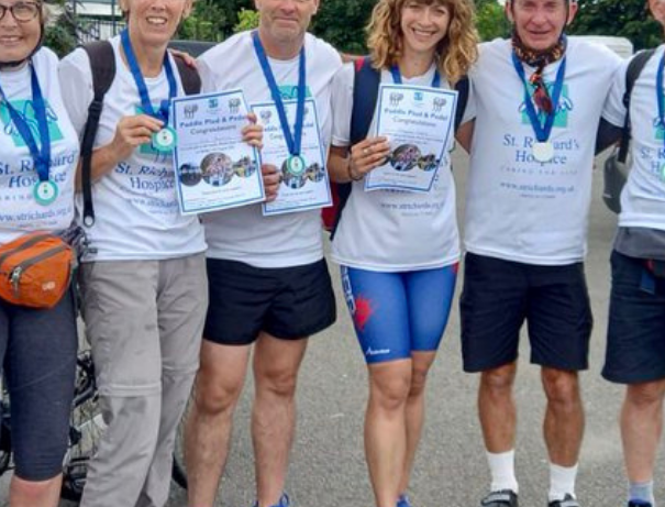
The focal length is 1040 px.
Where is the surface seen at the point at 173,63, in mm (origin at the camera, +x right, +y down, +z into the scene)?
(-534, -637, 3449)

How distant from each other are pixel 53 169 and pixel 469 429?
2.89 metres

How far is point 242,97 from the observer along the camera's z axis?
3462 millimetres

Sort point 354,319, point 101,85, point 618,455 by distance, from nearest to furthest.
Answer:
point 101,85
point 354,319
point 618,455

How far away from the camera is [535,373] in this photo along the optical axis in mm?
6151

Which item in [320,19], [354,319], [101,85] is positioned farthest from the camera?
[320,19]

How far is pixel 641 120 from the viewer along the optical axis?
375cm

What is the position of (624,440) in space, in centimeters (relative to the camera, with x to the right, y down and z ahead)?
(112, 72, 403)

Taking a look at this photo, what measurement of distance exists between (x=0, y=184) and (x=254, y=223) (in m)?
1.00

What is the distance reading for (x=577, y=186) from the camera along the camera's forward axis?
3892mm

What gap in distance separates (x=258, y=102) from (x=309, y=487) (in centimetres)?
177

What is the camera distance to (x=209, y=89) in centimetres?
359

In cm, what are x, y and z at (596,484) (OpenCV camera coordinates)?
(115, 100, 456)

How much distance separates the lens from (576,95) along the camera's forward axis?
3.85 metres

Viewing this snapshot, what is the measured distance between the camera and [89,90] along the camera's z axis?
3200mm

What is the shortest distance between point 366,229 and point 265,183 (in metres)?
0.43

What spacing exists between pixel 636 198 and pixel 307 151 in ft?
4.01

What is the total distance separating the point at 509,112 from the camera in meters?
3.87

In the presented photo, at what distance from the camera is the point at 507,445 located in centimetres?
418

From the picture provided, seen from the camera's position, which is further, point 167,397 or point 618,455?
point 618,455

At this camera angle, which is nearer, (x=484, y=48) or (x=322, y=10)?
(x=484, y=48)

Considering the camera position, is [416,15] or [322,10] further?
[322,10]

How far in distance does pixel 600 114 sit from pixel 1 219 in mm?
2236
